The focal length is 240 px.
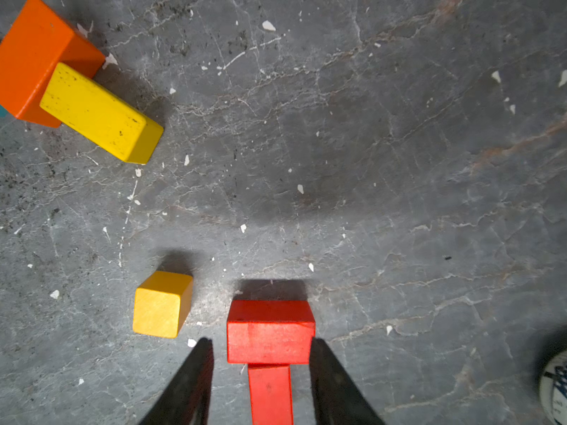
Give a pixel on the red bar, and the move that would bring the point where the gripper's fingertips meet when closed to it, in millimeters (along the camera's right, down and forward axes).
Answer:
[269, 393], offset (-4, 67, 71)

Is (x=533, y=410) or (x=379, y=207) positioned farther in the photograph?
(x=533, y=410)

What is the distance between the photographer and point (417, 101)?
175 mm

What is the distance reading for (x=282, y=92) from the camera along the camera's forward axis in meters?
0.17

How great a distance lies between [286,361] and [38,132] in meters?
0.23

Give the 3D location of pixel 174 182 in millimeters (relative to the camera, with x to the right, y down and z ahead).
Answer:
(-80, -20, 169)

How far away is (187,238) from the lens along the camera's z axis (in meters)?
0.17

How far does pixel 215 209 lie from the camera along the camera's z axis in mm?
174

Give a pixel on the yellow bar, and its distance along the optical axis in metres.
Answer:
(99, 112), 0.133 metres

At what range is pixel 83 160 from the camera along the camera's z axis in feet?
0.53

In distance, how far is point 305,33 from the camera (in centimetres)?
16.4

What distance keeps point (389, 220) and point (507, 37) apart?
139 mm

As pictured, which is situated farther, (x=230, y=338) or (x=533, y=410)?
(x=533, y=410)

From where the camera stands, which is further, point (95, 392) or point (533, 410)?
point (533, 410)

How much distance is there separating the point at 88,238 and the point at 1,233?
65mm

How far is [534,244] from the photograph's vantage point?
0.20 metres

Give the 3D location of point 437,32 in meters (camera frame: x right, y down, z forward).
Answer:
(0.104, -0.114, 0.170)

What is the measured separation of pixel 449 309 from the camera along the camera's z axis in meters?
0.20

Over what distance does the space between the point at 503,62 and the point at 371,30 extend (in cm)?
9.4

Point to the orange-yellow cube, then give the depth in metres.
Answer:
[162,303], 0.150 metres
